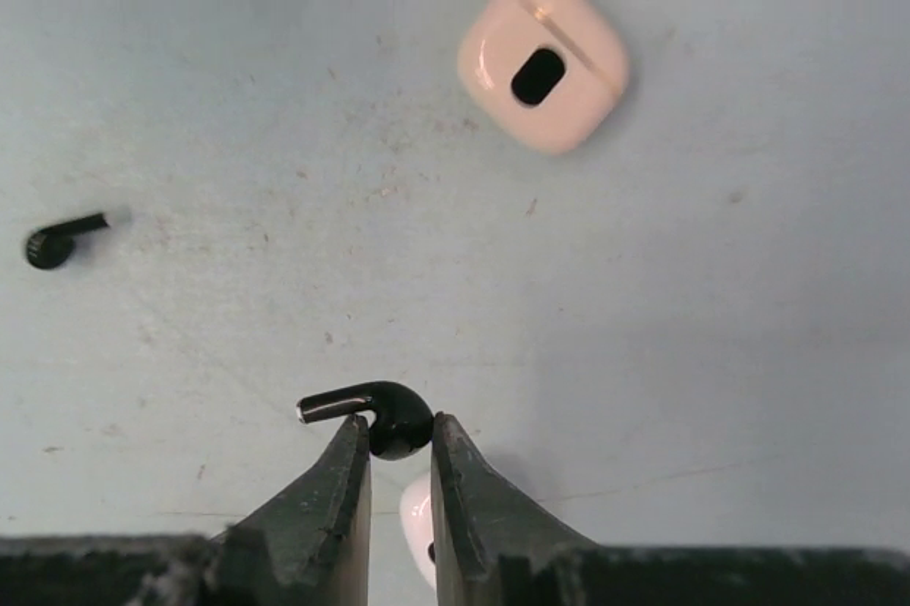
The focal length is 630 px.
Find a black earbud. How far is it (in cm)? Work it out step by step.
Location: (50, 242)
Endpoints: (27, 257), (109, 224)
Apparent size = sqrt((109 - 27)**2 + (257 - 224)**2) = 88 px
True size ~ 2.9 cm
Distance = focal length * true size / apparent size = 630 * 2.9 / 88 = 20.8 cm
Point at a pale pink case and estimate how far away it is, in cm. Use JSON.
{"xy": [487, 65], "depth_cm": 20.1}
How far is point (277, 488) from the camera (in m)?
0.26
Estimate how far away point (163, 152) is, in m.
0.22
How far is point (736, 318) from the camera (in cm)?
24.7
